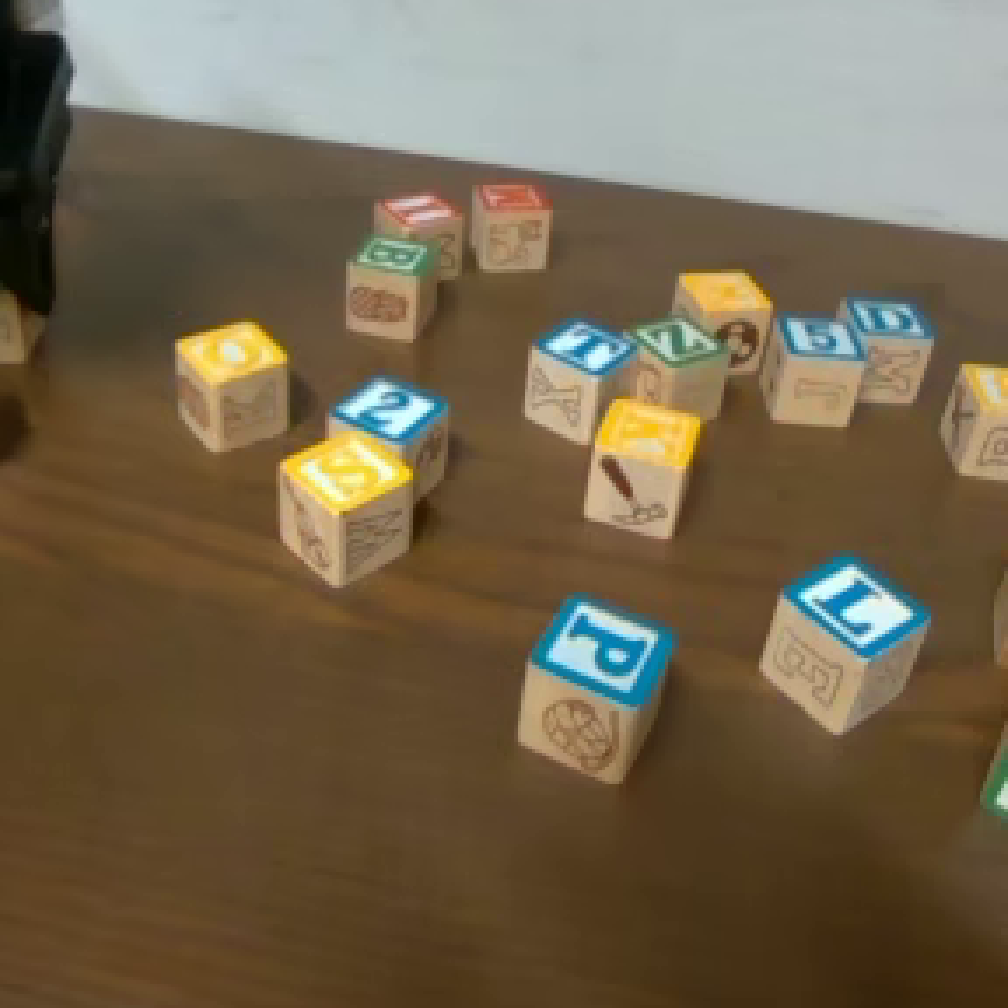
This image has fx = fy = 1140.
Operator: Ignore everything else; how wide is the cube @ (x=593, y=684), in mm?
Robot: 33 mm.
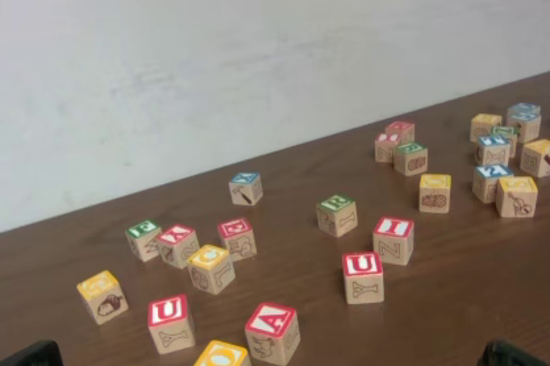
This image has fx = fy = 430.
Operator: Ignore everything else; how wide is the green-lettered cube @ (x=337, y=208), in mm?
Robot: 39 mm.
